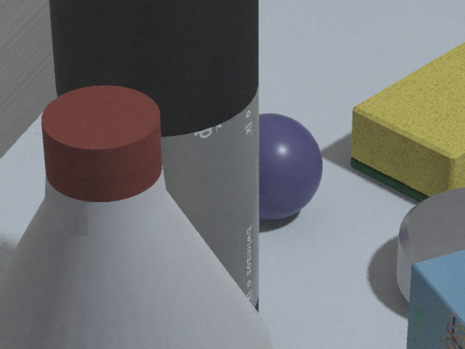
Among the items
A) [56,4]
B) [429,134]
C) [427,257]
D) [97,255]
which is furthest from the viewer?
[429,134]

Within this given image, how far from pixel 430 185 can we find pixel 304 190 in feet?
0.240

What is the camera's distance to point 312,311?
0.861 m

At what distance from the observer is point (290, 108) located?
1.018m

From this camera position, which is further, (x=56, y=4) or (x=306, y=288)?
(x=306, y=288)

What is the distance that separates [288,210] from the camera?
0.904 metres

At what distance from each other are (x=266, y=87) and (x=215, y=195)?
308 millimetres

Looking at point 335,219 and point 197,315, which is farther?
point 335,219

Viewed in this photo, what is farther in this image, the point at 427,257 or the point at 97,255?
the point at 427,257

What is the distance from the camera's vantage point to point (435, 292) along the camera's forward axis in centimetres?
70.9

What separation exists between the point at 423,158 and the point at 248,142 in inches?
7.96

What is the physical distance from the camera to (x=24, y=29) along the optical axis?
1236 millimetres

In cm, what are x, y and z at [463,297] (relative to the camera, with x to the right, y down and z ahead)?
(9.4, 5.0, 70.5)

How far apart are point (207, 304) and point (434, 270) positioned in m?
0.283

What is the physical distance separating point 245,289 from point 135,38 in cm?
15.1

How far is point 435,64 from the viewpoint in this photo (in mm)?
981

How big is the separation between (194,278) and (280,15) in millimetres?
675

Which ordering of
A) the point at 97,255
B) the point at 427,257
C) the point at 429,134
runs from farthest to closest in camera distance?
the point at 429,134, the point at 427,257, the point at 97,255

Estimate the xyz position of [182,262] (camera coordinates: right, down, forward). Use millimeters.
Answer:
(-13, 23, 447)

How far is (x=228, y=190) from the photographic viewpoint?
2.431 feet

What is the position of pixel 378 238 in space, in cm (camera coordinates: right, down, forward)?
(7.8, 3.4, 91.1)

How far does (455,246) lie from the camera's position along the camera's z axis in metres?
0.846

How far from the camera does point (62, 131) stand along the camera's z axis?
428mm
